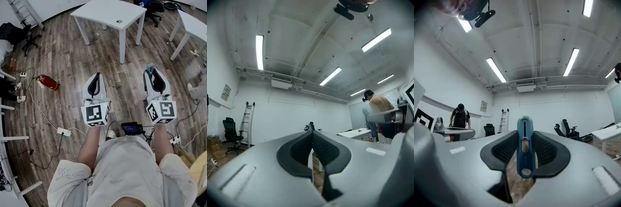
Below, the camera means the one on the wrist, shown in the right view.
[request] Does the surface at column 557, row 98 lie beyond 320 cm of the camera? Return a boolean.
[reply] True
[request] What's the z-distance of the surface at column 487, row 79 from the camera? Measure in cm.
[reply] 764.4 cm
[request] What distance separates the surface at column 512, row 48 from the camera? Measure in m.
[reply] 4.270 m
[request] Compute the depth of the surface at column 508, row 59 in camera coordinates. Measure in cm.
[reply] 527.8 cm
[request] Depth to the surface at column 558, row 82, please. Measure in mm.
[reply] 7112 mm
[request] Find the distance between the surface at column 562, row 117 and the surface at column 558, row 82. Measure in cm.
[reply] 448.7 cm
